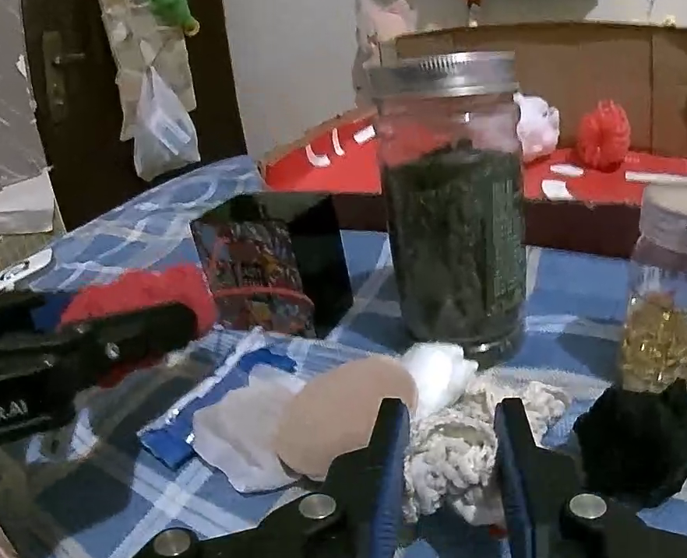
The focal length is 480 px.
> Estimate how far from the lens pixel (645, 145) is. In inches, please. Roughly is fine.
Approximately 16 in.
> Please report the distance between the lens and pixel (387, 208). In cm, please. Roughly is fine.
The depth is 19 cm.
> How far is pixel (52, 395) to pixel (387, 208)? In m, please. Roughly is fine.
Roughly 0.14 m in a straight line.
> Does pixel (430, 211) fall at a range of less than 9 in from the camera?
yes
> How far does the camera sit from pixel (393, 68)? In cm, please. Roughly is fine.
Close to 15 cm.
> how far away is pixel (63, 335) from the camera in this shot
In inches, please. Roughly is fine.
Close to 5 in.
